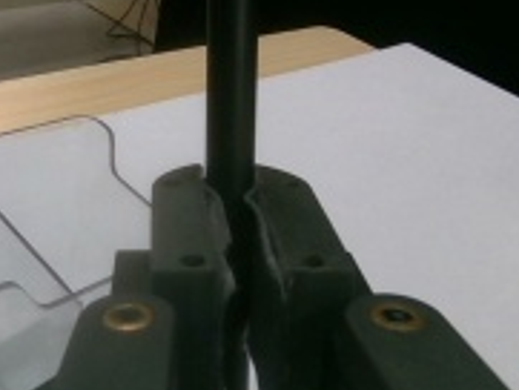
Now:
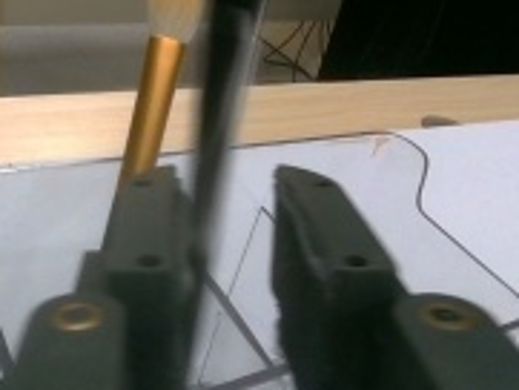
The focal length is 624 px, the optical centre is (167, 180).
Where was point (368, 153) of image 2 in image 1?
[67, 136]
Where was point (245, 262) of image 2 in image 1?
out of view
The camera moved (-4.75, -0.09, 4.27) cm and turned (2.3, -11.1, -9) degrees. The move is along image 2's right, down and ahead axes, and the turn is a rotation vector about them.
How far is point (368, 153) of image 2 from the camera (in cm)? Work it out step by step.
Same point in image 1: (67, 136)
Lens distortion: small
Corrected for the turn = (67, 136) rotated by (-2.3, 11.1, 9) degrees = (194, 156)
Parallax in x = 194 - 368 = -174 px
Pixels from centre = 194 - 167 = 27 px
Depth = (focal length * move right - pixels from centre * move ahead) / parallax = (624 * (-4.75) - 27 * 4.27) / (-174) = (-2964 - 115.29) / (-174) = -3079.29 / (-174) = 17.7 cm
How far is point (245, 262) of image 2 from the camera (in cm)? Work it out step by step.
Same point in image 1: out of view, so can't triangulate
Depth by eye ~ 18.0 cm
